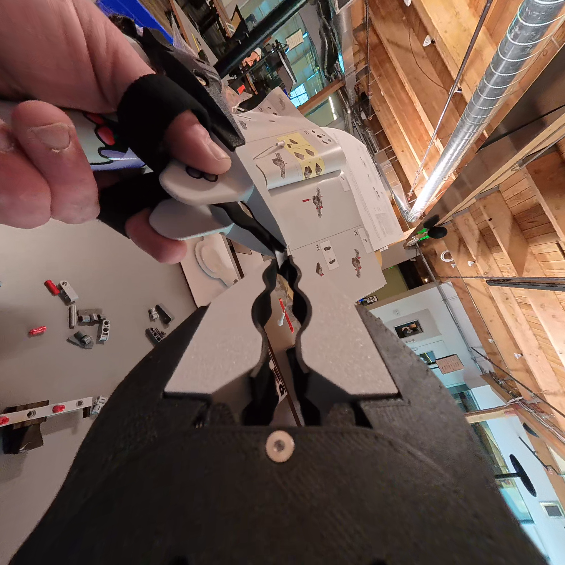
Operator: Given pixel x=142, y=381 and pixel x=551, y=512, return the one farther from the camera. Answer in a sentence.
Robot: Between pixel x=142, y=381 and pixel x=551, y=512, the one lying at greater depth is pixel x=551, y=512.
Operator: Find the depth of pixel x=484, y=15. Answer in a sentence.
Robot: The estimated depth of pixel x=484, y=15 from the camera is 6.4 ft.
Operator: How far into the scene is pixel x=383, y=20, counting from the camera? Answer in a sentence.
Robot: The range from the camera to pixel x=383, y=20 is 13.7 ft.
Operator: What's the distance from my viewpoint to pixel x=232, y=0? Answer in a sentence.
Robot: The estimated depth of pixel x=232, y=0 from the camera is 15.7 ft.
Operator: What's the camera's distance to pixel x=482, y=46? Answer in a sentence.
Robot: The camera sees pixel x=482, y=46 at a depth of 8.8 ft.
